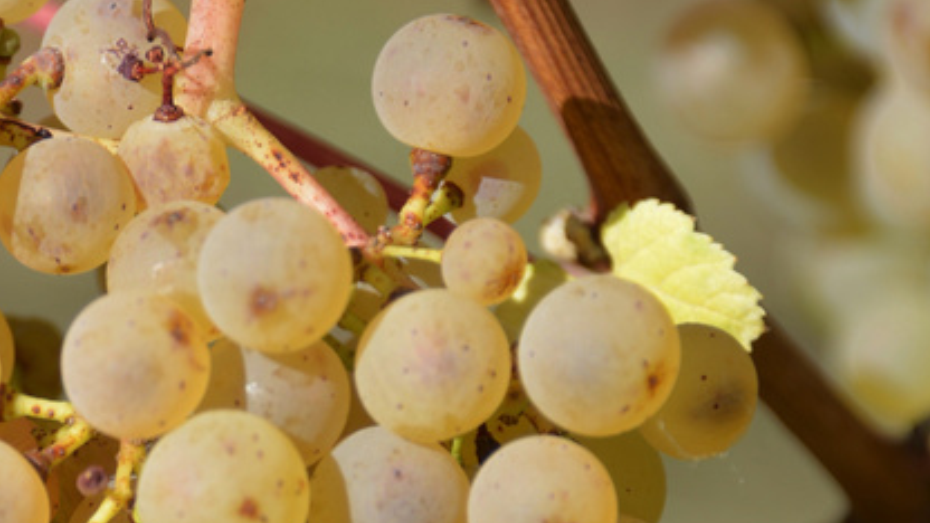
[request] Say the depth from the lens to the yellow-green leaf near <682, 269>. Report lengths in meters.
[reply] Approximately 0.217 m.
